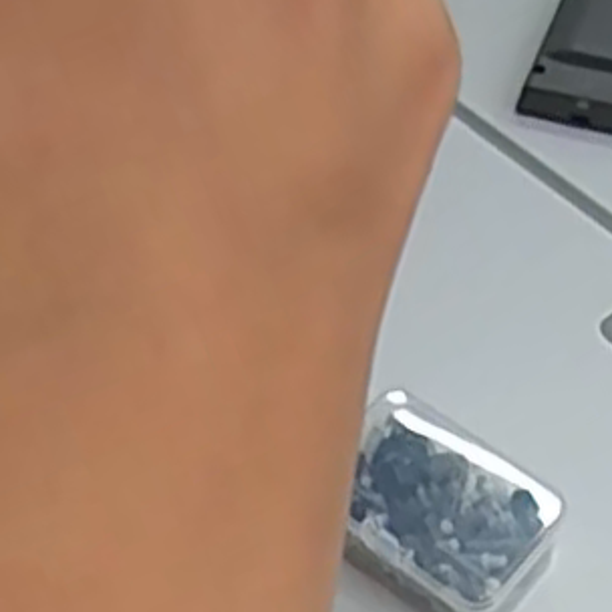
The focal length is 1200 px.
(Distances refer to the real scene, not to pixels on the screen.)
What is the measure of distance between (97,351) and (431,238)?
36.1 cm

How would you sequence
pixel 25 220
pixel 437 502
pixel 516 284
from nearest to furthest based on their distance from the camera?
1. pixel 25 220
2. pixel 437 502
3. pixel 516 284

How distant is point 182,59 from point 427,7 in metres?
0.033

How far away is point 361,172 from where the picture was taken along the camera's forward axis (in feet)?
0.337

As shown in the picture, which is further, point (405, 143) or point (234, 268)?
point (405, 143)

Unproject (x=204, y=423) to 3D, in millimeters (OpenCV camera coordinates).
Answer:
(-8, 9, 90)

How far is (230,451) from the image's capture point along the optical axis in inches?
3.61

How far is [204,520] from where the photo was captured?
0.090m

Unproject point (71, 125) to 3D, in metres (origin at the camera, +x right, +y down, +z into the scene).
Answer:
(-0.016, -0.012, 0.083)

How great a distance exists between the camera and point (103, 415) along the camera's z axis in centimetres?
8.6

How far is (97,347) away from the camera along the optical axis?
0.086m

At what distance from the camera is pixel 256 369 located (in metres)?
0.092

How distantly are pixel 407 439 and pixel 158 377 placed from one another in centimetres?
31.2

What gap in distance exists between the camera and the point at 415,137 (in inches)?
4.41

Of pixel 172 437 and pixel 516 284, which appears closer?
pixel 172 437

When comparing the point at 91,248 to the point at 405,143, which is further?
the point at 405,143

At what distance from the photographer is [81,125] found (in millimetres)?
83

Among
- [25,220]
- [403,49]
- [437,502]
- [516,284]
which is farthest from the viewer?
[516,284]

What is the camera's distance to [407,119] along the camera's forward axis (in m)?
0.110

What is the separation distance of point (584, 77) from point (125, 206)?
1.509 feet

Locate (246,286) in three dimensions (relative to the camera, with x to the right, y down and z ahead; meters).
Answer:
(-0.004, -0.001, 0.090)

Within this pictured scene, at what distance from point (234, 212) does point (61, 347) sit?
0.016 metres
